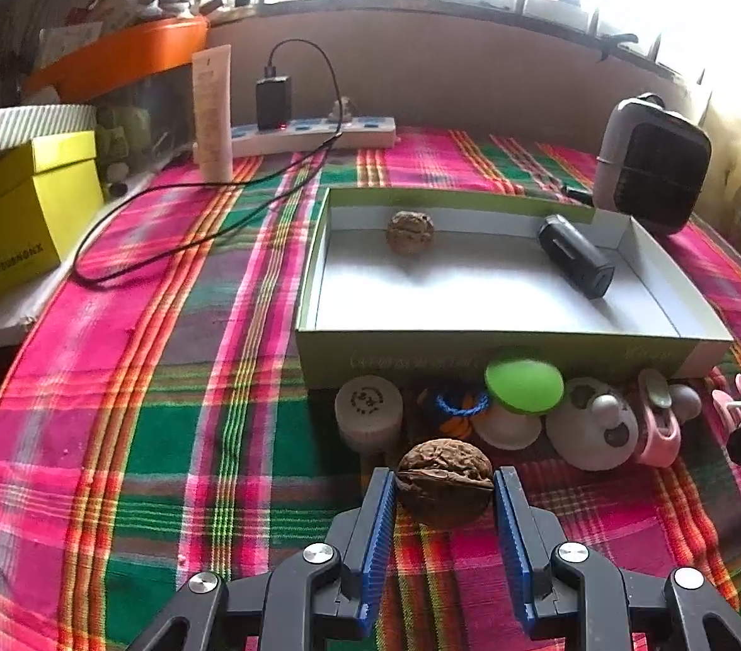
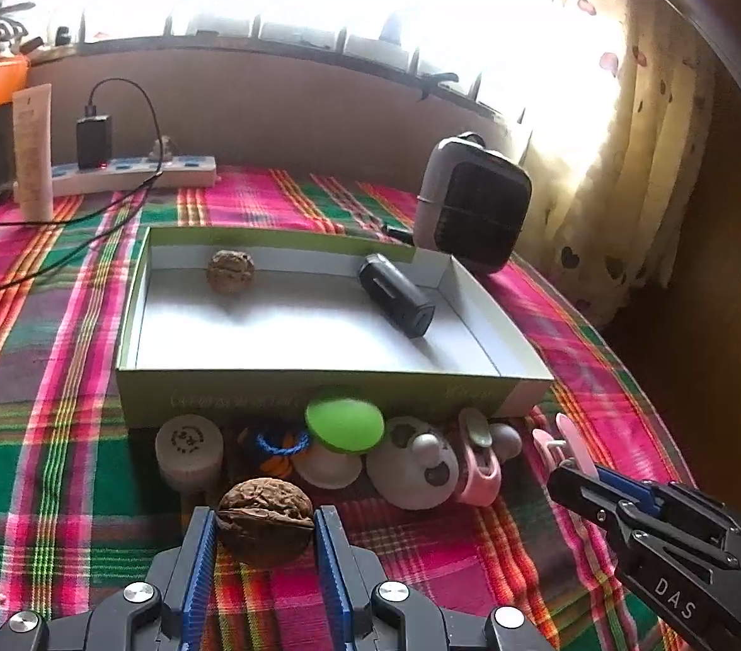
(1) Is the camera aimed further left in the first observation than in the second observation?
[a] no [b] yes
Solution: b
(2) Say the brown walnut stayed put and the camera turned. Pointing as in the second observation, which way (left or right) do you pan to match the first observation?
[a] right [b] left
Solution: b
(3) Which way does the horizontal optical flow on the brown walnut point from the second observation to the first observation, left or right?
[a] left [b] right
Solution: b
